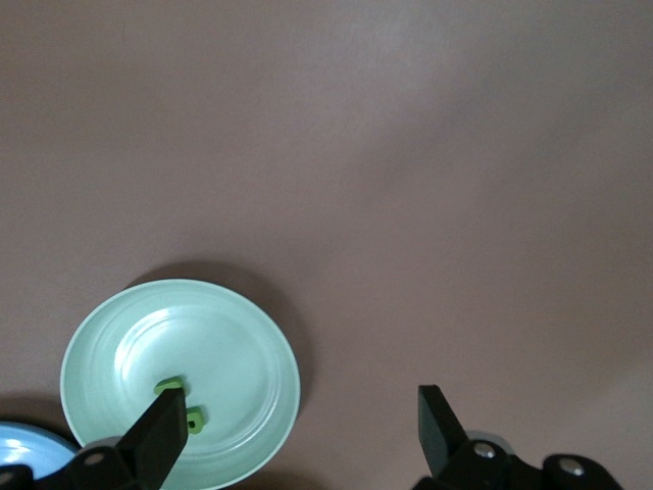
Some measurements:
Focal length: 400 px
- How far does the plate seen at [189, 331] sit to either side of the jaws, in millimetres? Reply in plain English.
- The horizontal offset in the image from the tool tip to the plate seen at [189, 331] is 110 millimetres left.
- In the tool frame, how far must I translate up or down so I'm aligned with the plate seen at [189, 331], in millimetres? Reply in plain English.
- The gripper's vertical error to the plate seen at [189, 331], expressed in its own frame, is 36 millimetres down.
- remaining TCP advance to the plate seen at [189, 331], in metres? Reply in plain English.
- Depth-wise, along the approach, the plate seen at [189, 331] lies in front of the fingers by 0.181 metres.
